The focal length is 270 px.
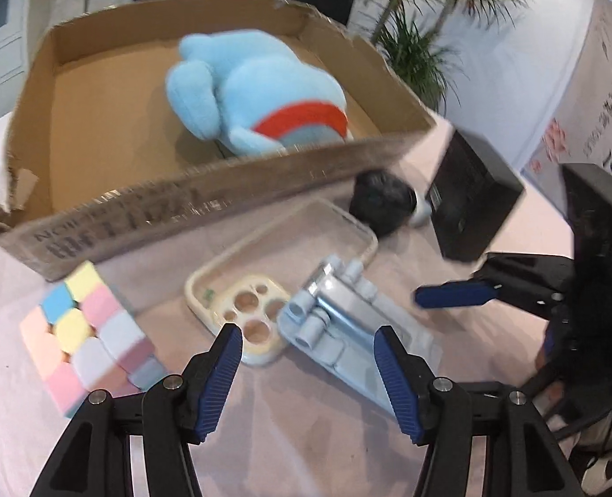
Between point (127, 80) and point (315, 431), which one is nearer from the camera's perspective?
point (315, 431)

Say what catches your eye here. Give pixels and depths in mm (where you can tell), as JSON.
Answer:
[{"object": "open cardboard box", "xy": [136, 225], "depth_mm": 149}, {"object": "blue plush toy", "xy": [255, 97], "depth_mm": 176}, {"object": "black box", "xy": [472, 199], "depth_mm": 193}, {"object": "clear phone case", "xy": [260, 278]}, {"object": "grey folding stand", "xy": [339, 327], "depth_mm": 140}, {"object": "pastel cube puzzle", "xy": [87, 331], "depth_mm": 83}]

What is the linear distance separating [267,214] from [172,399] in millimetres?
179

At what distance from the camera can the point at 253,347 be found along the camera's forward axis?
141mm

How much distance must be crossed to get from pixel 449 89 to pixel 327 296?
6.538 feet

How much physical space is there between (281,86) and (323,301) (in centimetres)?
15.6

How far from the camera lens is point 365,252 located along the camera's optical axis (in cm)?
21.4

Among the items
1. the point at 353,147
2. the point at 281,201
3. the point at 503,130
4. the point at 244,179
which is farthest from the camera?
the point at 503,130

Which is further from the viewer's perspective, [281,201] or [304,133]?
[281,201]

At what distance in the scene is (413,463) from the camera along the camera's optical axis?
0.385ft

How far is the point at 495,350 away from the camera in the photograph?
18.2 centimetres

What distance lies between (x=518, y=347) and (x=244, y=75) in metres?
0.338

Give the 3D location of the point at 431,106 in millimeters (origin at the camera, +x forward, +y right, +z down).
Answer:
(1410, 783, -894)

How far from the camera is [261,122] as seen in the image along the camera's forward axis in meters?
0.177

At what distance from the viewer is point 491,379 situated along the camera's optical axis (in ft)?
0.537

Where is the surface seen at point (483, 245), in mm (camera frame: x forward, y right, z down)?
(216, 165, -4)

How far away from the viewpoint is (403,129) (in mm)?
328

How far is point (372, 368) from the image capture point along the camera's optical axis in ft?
0.443
